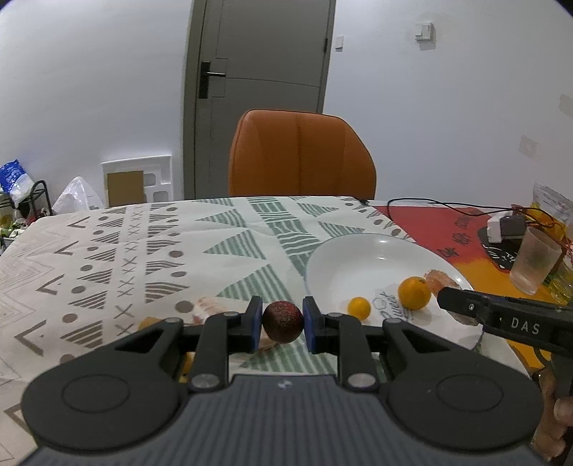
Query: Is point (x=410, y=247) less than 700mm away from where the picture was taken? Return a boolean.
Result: True
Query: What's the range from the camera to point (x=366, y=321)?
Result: About 251mm.
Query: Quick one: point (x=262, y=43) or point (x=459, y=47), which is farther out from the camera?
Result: Point (x=262, y=43) lies farther out.
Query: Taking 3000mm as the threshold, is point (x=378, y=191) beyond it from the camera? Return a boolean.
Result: False
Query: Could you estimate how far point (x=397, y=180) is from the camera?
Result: 1099mm from the camera.
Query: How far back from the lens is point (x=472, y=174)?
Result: Estimated at 722mm.
